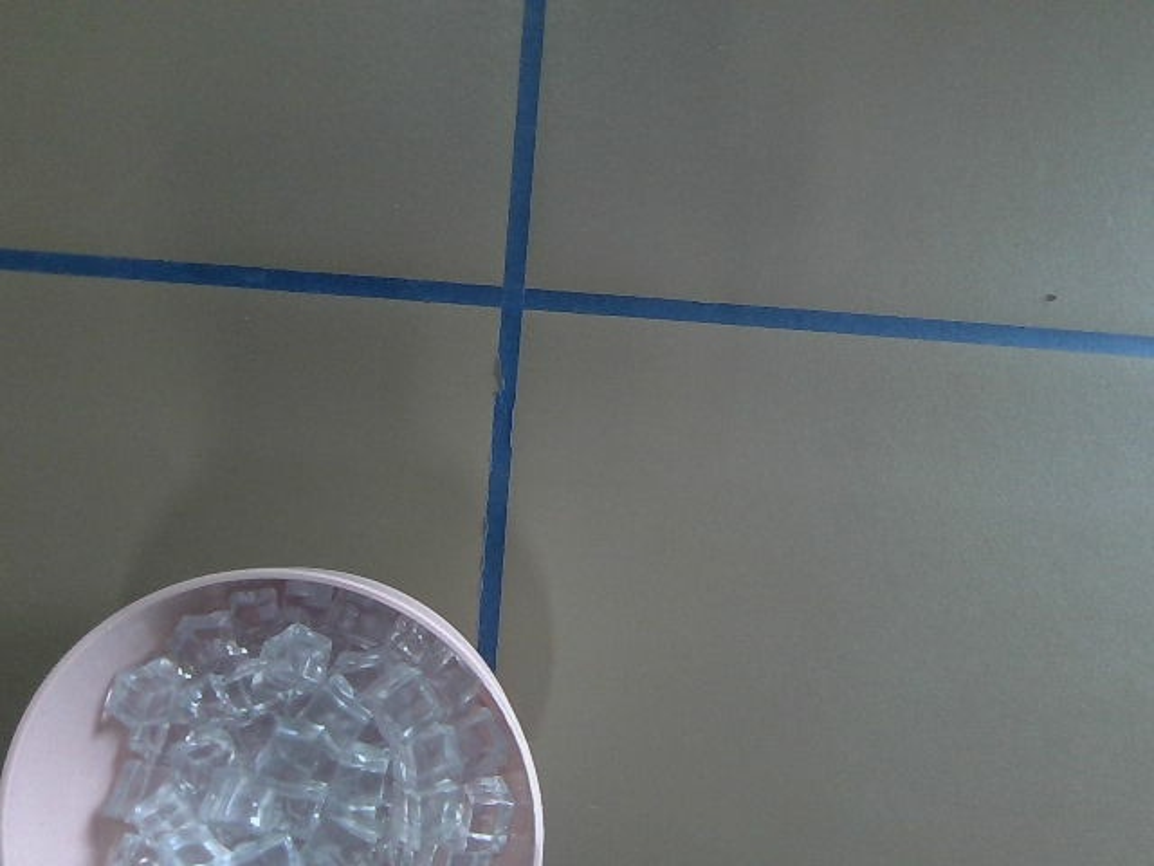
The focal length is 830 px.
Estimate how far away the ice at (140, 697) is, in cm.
33.4
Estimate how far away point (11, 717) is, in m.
0.402
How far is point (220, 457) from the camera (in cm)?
40.0
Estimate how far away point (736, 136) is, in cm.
40.0
